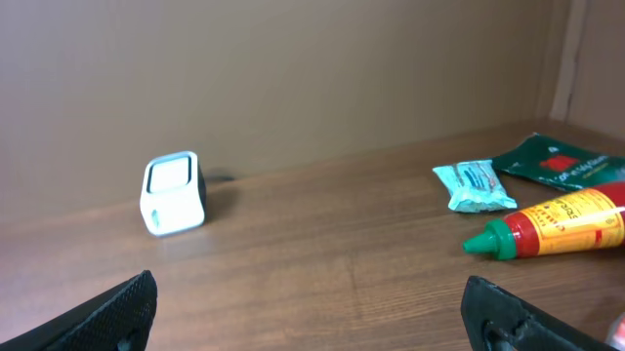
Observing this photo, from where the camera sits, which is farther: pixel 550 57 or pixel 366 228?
pixel 550 57

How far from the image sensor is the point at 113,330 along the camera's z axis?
0.075 metres

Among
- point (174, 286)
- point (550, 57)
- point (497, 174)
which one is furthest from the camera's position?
point (550, 57)

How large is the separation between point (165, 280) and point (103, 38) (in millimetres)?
404

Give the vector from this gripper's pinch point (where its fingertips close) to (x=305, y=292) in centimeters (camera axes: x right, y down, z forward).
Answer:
(-0.4, 9.2, 24.7)

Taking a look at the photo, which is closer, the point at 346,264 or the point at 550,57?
the point at 346,264

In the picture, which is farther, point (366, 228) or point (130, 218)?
point (130, 218)

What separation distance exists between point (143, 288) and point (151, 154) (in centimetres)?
58.1

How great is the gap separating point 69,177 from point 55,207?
0.261ft

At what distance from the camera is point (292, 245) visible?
1.367 ft

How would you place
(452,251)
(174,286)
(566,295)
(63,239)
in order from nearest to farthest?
(566,295) < (452,251) < (174,286) < (63,239)

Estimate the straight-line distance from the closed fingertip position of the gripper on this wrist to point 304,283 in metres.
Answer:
0.271

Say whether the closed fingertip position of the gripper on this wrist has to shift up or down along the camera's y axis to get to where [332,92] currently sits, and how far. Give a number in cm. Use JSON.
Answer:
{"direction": "up", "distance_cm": 18.8}

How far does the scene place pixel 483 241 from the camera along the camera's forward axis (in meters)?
0.326

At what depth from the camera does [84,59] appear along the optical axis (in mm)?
522

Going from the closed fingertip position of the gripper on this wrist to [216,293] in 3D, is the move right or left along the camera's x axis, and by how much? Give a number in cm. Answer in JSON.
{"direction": "left", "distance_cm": 10.7}

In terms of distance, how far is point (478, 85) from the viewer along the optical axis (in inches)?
23.94

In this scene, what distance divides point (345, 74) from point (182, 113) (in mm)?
306

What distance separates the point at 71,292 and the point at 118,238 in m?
0.116

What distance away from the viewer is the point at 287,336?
29.5 cm

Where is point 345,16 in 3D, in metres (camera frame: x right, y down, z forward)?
(0.061, -0.269, 0.533)

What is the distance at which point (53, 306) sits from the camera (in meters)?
0.393

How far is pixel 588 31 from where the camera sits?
549 mm

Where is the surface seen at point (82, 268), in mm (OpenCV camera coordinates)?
(-330, 137, 457)

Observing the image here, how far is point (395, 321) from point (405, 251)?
98mm

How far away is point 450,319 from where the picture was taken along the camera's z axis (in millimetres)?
282

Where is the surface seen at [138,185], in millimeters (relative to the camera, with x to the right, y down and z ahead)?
(-341, 22, 628)
